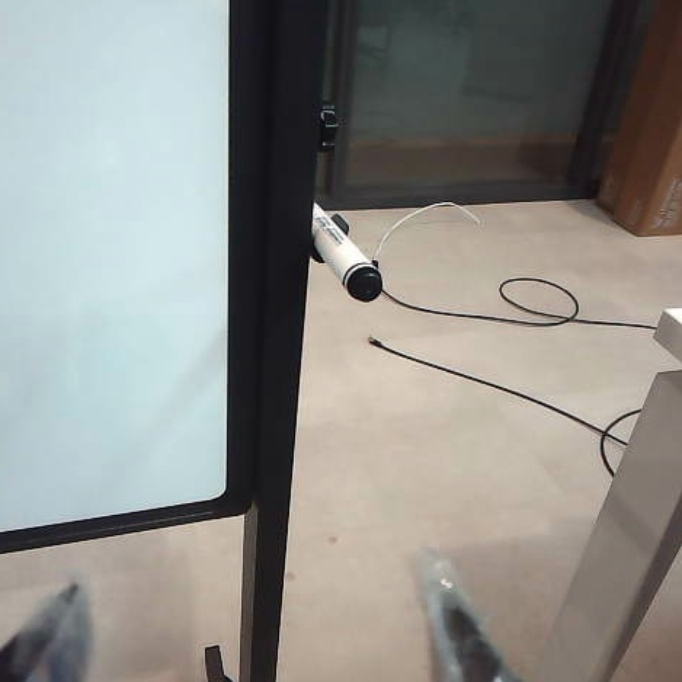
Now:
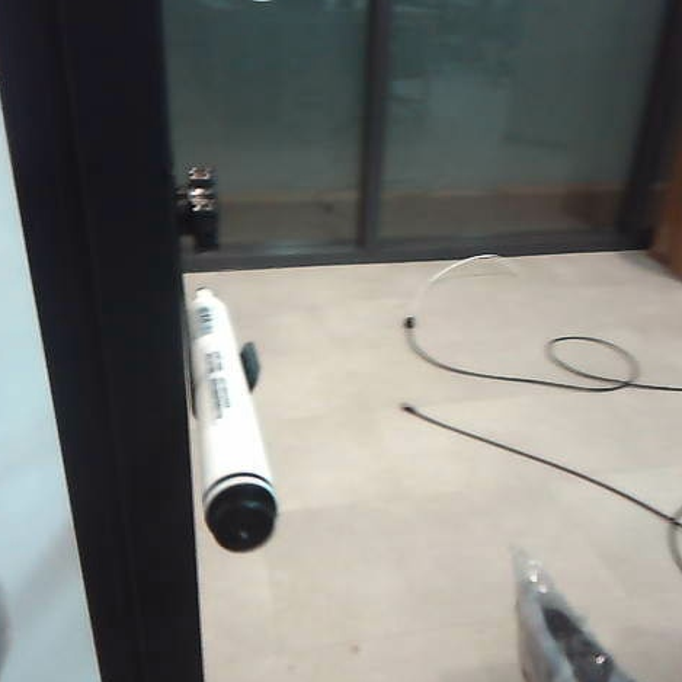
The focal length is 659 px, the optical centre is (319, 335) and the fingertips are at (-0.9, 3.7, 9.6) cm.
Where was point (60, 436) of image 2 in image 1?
[230, 253]
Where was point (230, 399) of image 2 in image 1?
[342, 236]
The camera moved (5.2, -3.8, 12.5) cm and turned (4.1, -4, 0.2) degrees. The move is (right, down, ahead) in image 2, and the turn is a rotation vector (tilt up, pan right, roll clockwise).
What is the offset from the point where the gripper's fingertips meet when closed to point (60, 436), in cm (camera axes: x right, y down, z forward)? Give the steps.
Same point in image 1: (230, 253)
Lens distortion: small
With the camera's turn undone = (230, 253) rotated by (-4.1, 4, -0.2) degrees = (277, 301)
Shift in x = 277 - 60 = 217 px
Pixels from centre = 277 - 319 = -42 px
Depth = (focal length × move right - pixels from centre × move ahead) / shift = (659 × 5.2 - (-42) × 12.5) / 217 = (3426.8 - (-525)) / 217 = 3951.8 / 217 = 18.2 cm
Right of the camera = (x - centre x) × depth / focal length = (60 - 319) × 18.2 / 659 = -7.2 cm
Down from the camera = (y - centre y) × depth / focal length = (436 - 335) × 18.2 / 659 = 2.8 cm
From the fingertips = (right, down, depth) - fingertips = (-7.2, 2.8, 18.2) - (-0.9, 3.7, 9.6) = (-6.3, -0.9, 8.6) cm
Would closing now pinch that exact spot? no
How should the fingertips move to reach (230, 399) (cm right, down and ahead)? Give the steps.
Same point in image 1: (342, 236)
Lens distortion: small
With the camera's turn undone = (342, 236) rotated by (-4.1, 4, -0.2) degrees = (388, 283)
Shift in x = 388 - 230 = 158 px
Pixels from centre = 388 - 319 = 69 px
Depth = (focal length × move right - pixels from centre × move ahead) / shift = (659 × 5.2 - 69 × 12.5) / 158 = (3426.8 - 862.5) / 158 = 2564.3 / 158 = 16.2 cm
Right of the camera = (x - centre x) × depth / focal length = (230 - 319) × 16.2 / 659 = -2.2 cm
Down from the camera = (y - centre y) × depth / focal length = (399 - 335) × 16.2 / 659 = 1.6 cm
From the fingertips = (right, down, depth) - fingertips = (-2.2, 1.6, 16.2) - (-0.9, 3.7, 9.6) = (-1.3, -2.1, 6.6) cm
Would closing now pinch that exact spot? no
